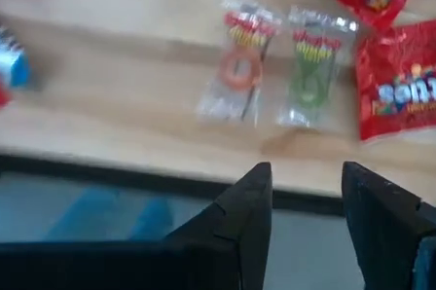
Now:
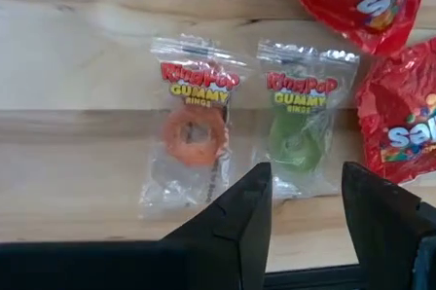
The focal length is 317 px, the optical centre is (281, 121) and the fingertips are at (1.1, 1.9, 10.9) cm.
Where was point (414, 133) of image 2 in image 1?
[398, 93]
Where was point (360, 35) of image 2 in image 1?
[362, 12]
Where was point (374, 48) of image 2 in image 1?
[371, 22]
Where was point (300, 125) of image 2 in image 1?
[312, 71]
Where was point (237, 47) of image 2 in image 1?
[277, 9]
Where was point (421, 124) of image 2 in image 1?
[405, 86]
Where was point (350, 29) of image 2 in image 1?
[355, 6]
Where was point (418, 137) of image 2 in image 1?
[402, 97]
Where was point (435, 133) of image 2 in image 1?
[415, 96]
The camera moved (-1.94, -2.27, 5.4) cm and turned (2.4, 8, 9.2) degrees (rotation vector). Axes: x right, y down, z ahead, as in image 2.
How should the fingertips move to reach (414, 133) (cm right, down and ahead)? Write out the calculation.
Match in image 1: (398, 93)
Lens distortion: small
Without the rotation = (398, 93) rotated by (-2.4, -8, -9.2) degrees = (345, 93)
Disparity in x = 345 - 414 = -69 px
Pixels from centre = 345 - 281 = 64 px
Depth = (focal length * move right - pixels from centre * move ahead) / disparity = (317 * (-1.94) - 64 * 5.4) / (-69) = (-614.98 - 345.6) / (-69) = -960.58 / (-69) = 13.9 cm
Right of the camera = (x - centre x) * depth / focal length = (414 - 281) * 13.9 / 317 = 5.8 cm
Down from the camera = (y - centre y) * depth / focal length = (133 - 121) * 13.9 / 317 = 0.5 cm
Offset = (right, down, depth) - fingertips = (5.8, 0.5, 13.9) - (1.1, 1.9, 10.9) = (4.7, -1.4, 3.0) cm
Is that point where the fingertips would close? no
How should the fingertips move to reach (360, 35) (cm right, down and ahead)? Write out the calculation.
Match in image 1: (362, 12)
Lens distortion: small
Without the rotation = (362, 12) rotated by (-2.4, -8, -9.2) degrees = (299, 21)
Disparity in x = 299 - 360 = -61 px
Pixels from centre = 299 - 281 = 18 px
Depth = (focal length * move right - pixels from centre * move ahead) / disparity = (317 * (-1.94) - 18 * 5.4) / (-61) = (-614.98 - 97.2) / (-61) = -712.18 / (-61) = 11.7 cm
Right of the camera = (x - centre x) * depth / focal length = (360 - 281) * 11.7 / 317 = 2.9 cm
Down from the camera = (y - centre y) * depth / focal length = (35 - 121) * 11.7 / 317 = -3.2 cm
Offset = (right, down, depth) - fingertips = (2.9, -3.2, 11.7) - (1.1, 1.9, 10.9) = (1.8, -5.1, 0.8) cm
Is that point where the fingertips would close? no
